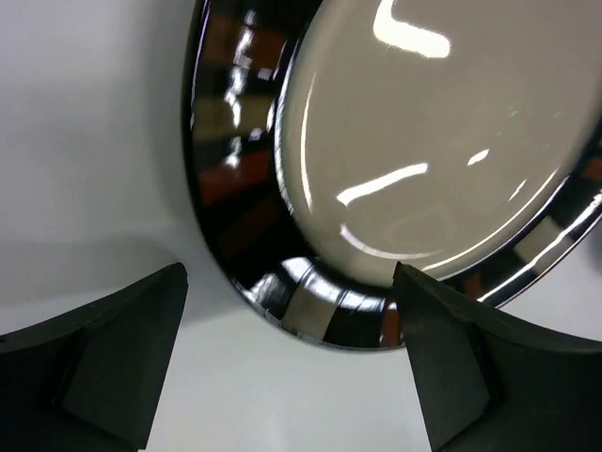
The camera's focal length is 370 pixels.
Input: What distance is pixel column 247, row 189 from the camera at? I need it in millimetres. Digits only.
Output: 124
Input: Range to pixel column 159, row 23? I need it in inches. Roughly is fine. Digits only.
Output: 4
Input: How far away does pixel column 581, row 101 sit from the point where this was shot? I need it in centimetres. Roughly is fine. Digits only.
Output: 18
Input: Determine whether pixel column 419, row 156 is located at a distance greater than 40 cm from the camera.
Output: No.
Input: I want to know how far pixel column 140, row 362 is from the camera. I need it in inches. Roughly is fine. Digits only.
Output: 4
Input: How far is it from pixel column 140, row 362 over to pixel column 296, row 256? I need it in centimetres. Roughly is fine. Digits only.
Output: 7
